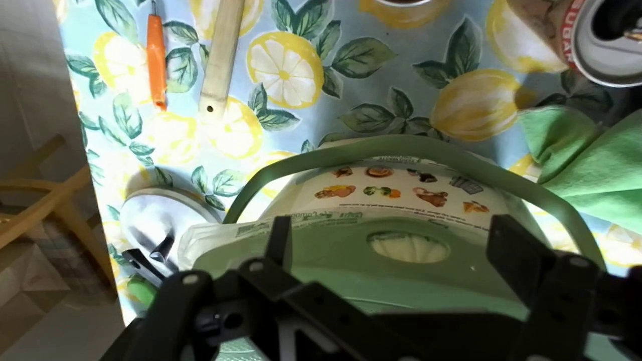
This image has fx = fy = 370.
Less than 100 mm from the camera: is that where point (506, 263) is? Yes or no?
No.

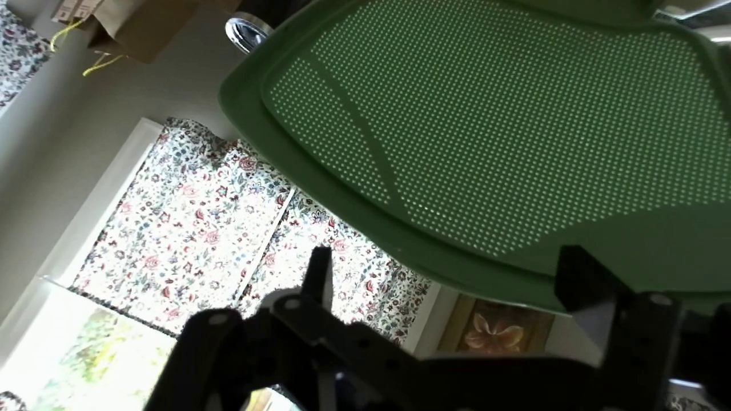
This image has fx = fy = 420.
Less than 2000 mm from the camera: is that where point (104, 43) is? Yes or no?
Yes.

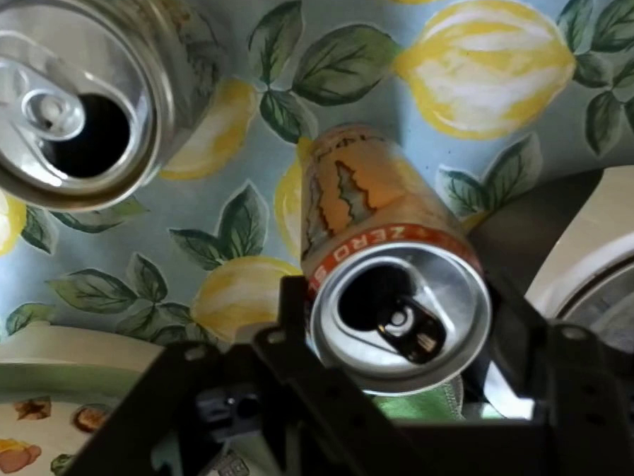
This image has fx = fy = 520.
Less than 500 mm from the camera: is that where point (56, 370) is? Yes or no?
Yes.

